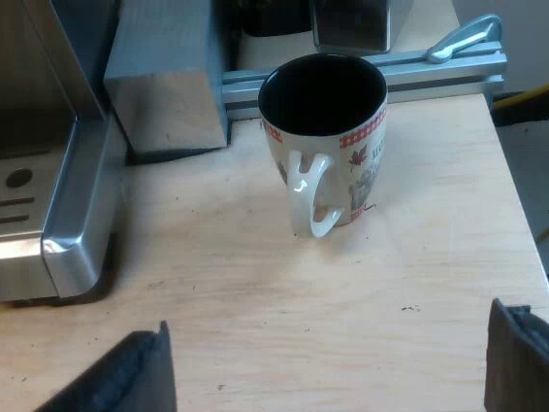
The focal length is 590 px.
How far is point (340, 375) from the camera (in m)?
0.366
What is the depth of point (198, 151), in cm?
50.2
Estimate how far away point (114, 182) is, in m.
0.453
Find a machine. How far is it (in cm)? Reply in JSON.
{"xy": [57, 223], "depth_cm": 39.3}
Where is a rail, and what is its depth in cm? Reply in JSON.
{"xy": [425, 73], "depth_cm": 49.8}
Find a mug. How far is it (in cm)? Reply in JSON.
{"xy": [324, 146], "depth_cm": 35.8}
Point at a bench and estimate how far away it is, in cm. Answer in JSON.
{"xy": [386, 292], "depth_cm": 40.2}
